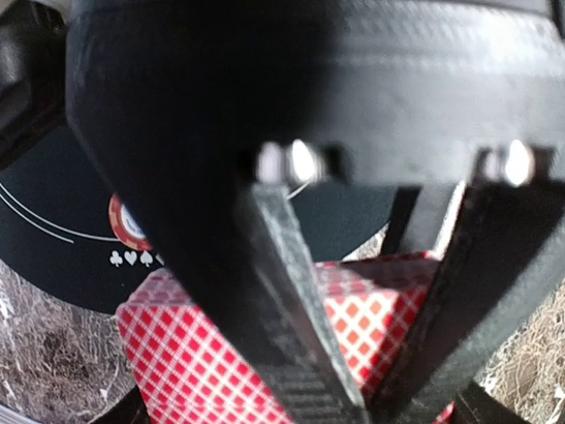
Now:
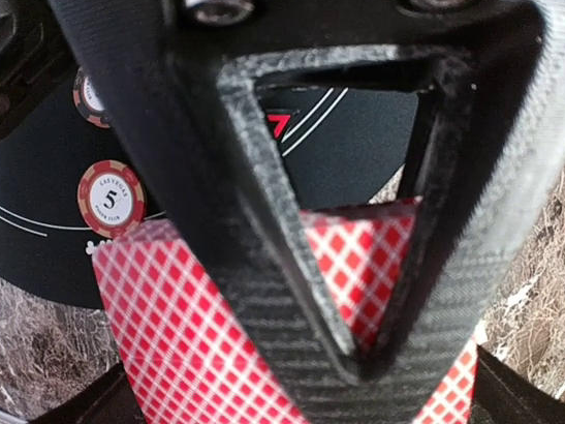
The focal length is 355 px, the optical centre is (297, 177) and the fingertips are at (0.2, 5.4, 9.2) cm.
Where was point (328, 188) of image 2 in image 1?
[338, 221]
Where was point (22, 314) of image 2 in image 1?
[37, 314]
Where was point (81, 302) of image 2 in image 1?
[99, 308]
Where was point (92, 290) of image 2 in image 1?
[112, 296]
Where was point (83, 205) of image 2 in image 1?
[113, 217]
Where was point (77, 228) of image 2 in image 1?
[105, 238]
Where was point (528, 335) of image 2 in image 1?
[516, 368]
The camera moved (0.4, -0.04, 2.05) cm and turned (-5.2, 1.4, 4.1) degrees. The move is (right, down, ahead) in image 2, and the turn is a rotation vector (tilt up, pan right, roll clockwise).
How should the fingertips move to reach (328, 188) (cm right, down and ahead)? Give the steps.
Same point in image 1: (338, 221)
Lens distortion: small
Corrected for the turn = (338, 221) rotated by (5.2, -1.4, -4.1) degrees = (331, 186)
Disparity in x = 331 − 328 = 3 px, too small to triangulate
Depth by eye ≈ 17.2 cm
Right of the camera = (x − centre x) × depth ÷ focal length = (328 − 297) × 17.2 ÷ 355 = 1.5 cm
Down from the camera = (y − centre y) × depth ÷ focal length = (188 − 177) × 17.2 ÷ 355 = 0.5 cm
From the fingertips = (right, down, depth) − fingertips = (1.5, 0.5, 17.2) − (0.2, 5.4, 9.2) = (1.3, -4.9, 8.0) cm
Is that point where the fingertips would close? no
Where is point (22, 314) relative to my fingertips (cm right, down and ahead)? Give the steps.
Same point in image 1: (37, 314)
Lens distortion: too large to triangulate
Depth by eye ≈ 18.6 cm
Right of the camera ≈ -19.6 cm
Down from the camera ≈ 9.8 cm
From the fingertips = (right, down, depth) − fingertips = (-19.6, 9.8, 18.6) − (0.2, 5.4, 9.2) = (-19.8, 4.4, 9.4) cm
Is that point where the fingertips would close? no
